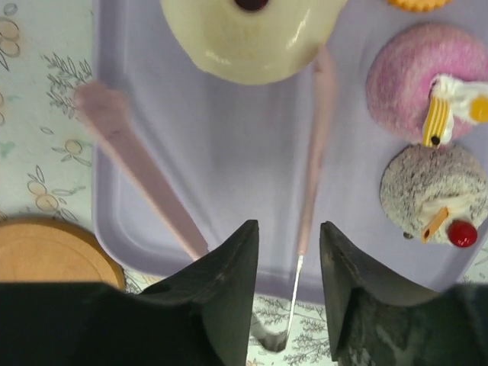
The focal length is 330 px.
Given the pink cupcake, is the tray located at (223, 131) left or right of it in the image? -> left
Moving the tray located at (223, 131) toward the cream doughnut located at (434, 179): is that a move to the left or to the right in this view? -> right
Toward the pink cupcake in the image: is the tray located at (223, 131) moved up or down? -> up
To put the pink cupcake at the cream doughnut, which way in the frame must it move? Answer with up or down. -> down
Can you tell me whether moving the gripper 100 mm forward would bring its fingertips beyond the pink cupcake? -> yes
